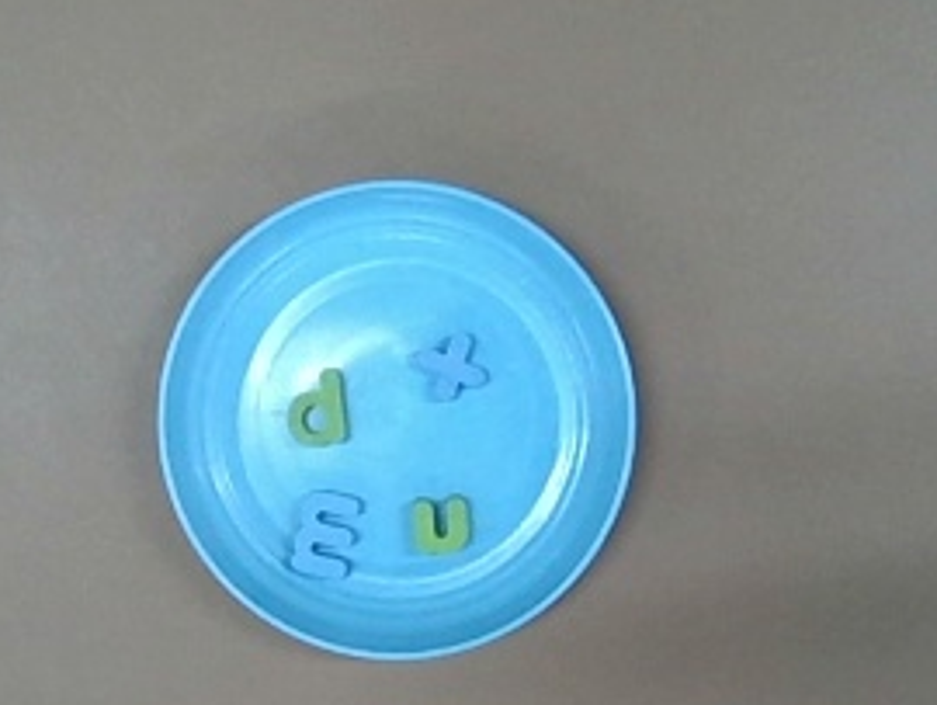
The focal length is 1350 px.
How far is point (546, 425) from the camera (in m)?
0.58
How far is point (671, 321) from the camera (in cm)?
58.5
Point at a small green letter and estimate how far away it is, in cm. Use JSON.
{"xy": [321, 408], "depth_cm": 58.0}
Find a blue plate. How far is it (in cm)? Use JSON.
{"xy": [397, 373], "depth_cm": 58.2}
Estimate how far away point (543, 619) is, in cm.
59.8
